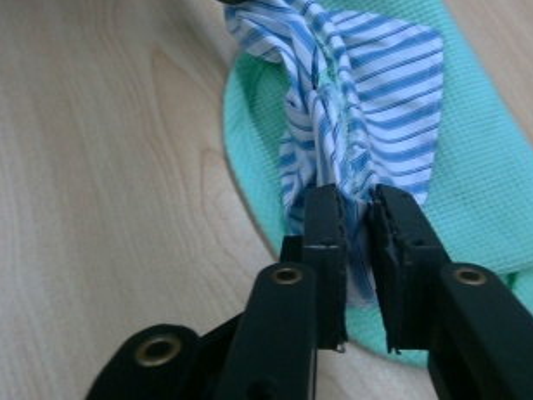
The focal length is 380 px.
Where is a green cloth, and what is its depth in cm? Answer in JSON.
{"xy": [509, 227], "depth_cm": 15.0}
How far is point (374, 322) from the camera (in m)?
0.14
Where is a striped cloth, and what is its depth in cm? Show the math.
Position in the image: (362, 58)
Edge pixels: (279, 157), (440, 109)
Apparent size = √((440 - 279)² + (157 - 109)²) = 168 px
Actual size ≈ 7.0 cm
Depth = focal length · actual size / apparent size = 380 · 7.0 / 168 = 15.8 cm
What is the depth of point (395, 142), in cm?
15.6
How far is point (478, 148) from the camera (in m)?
0.16
